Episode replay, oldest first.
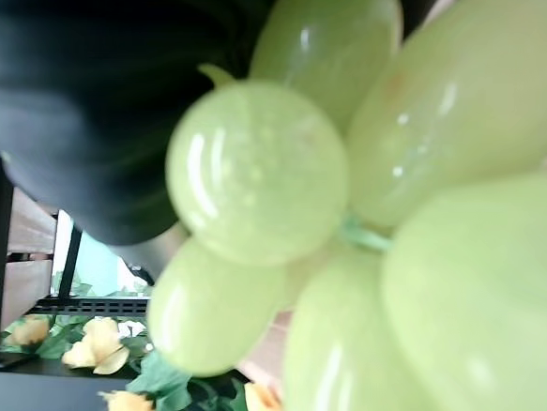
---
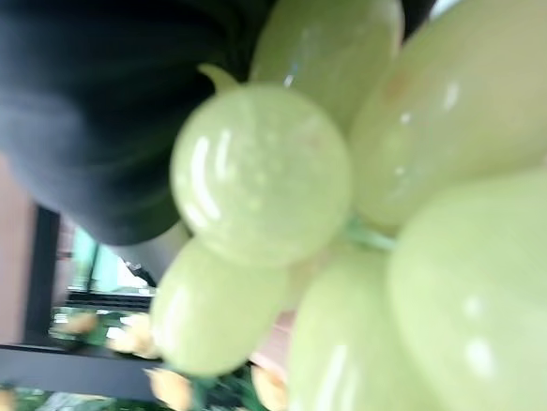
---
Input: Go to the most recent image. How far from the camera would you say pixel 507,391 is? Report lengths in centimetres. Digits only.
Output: 3.8
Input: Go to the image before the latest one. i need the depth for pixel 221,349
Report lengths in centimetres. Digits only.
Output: 6.8
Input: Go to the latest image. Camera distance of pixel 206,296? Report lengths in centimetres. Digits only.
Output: 6.5
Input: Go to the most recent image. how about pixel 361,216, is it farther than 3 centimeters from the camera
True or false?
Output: True.
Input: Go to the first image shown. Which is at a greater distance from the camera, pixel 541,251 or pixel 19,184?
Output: pixel 19,184
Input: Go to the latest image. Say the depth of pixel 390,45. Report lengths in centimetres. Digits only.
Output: 6.4
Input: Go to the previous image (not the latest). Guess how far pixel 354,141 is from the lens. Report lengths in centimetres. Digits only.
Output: 6.1
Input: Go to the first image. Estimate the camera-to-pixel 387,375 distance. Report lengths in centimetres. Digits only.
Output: 4.8
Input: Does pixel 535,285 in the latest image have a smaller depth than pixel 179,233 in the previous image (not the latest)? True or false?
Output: True.
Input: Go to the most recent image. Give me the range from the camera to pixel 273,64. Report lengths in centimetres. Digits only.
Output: 6.4
